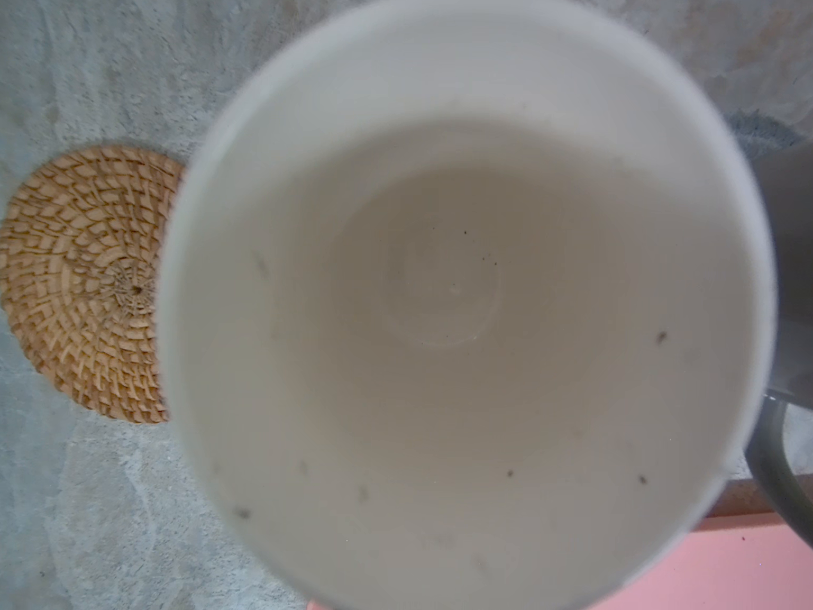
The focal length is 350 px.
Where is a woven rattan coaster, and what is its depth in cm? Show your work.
Position in the image: (83, 225)
Opposite edges: (77, 401), (93, 147)
Size in pixels = sqrt((93 - 77)**2 + (401 - 147)**2) = 255 px
Physical size ~ 10.0 cm
Depth = focal length * physical size / size in pixels = 350 * 10.0 / 255 = 13.7 cm
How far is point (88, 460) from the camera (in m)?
0.165
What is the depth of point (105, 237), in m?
0.143
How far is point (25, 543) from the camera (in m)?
0.170
